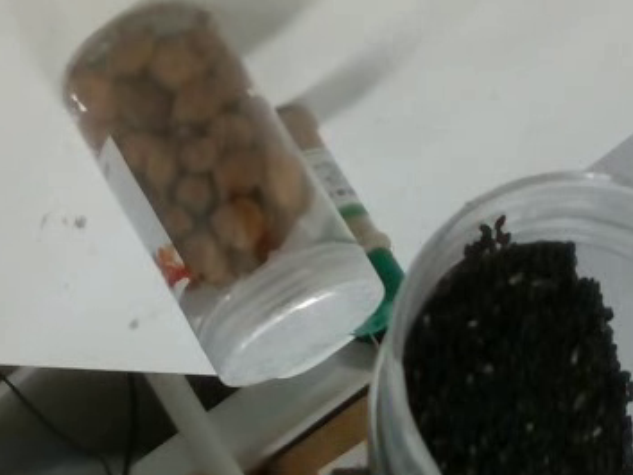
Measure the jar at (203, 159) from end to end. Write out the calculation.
Real size ≈ 13.5 cm
Endpoints: (121, 16), (317, 360)
Size in the image = sqrt((317 - 121)^2 + (360 - 16)^2) = 396 px
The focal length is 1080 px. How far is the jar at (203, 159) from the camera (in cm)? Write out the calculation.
Depth = focal length * real size / size in the image = 1080 * 13.5 / 396 = 36.8 cm
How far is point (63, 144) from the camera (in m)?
0.414
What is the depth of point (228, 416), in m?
1.311
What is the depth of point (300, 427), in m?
1.393
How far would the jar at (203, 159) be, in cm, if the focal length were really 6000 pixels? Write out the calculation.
Depth = focal length * real size / size in the image = 6000 * 13.5 / 396 = 204.5 cm
